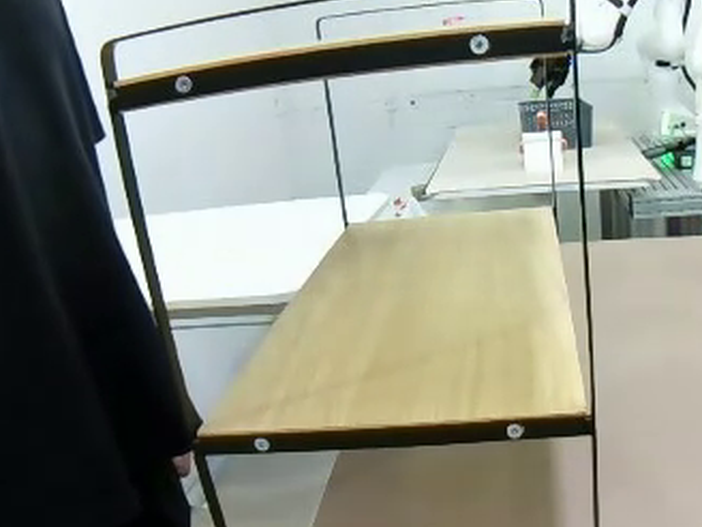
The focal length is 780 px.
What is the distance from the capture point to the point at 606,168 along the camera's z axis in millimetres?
2015

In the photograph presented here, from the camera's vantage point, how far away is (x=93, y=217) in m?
0.659

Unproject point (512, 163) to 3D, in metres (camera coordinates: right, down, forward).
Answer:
(0.451, -0.285, 2.148)

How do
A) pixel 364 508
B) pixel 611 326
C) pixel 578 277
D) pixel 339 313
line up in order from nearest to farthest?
pixel 339 313 → pixel 364 508 → pixel 611 326 → pixel 578 277

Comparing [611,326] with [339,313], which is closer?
[339,313]

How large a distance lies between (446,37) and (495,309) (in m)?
0.228

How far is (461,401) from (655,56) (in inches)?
99.71

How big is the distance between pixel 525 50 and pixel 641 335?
568 millimetres

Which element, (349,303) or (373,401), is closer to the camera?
(373,401)

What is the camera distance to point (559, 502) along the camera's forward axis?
21.16 inches

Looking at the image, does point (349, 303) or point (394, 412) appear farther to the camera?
point (349, 303)

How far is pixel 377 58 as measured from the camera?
1.031 feet

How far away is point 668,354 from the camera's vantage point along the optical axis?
0.733 meters

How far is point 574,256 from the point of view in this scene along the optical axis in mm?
1064

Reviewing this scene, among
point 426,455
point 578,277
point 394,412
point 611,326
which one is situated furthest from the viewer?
point 578,277

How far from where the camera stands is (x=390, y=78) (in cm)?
357.6

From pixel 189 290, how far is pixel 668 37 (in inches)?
78.44

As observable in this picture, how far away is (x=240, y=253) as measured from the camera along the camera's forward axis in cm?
134.3

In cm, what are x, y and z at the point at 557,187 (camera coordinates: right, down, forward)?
(51.8, -19.7, 190.7)

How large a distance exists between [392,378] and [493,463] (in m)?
0.229

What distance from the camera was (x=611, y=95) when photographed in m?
3.186

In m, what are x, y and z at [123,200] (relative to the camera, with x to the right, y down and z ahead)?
(-0.636, -0.180, 2.095)

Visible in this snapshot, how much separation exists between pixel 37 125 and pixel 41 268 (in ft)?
0.409
